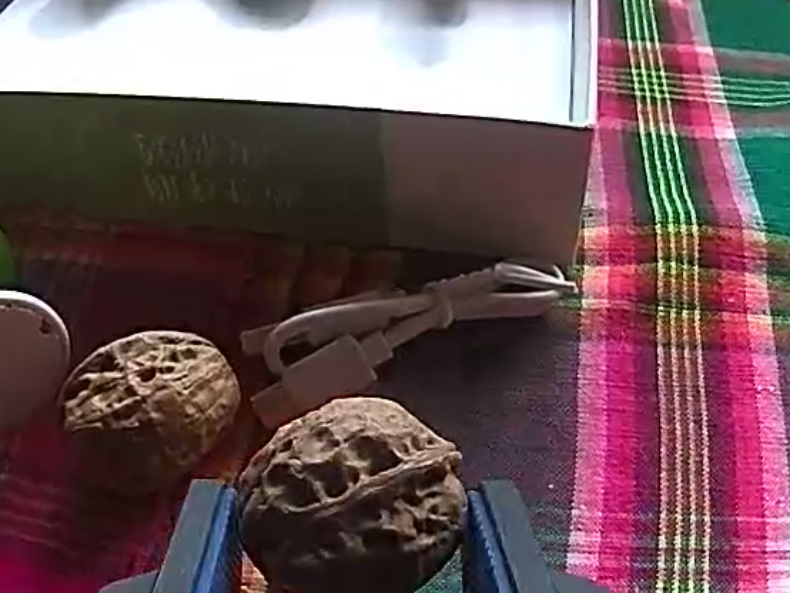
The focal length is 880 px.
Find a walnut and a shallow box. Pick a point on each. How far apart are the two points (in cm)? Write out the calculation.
Walnut: at (351, 505), depth ≈ 10.8 cm
Shallow box: at (478, 138), depth ≈ 15.2 cm
Difference across the image ≈ 5.8 cm
Depth difference = 15.2 - 10.8 = 4.4 cm
Distance = sqrt(difference across the image^2 + depth difference^2) = sqrt(5.8^2 + 4.4^2) = 7.3 cm
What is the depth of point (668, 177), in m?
0.19
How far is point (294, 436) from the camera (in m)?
0.12
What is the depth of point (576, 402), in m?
0.15
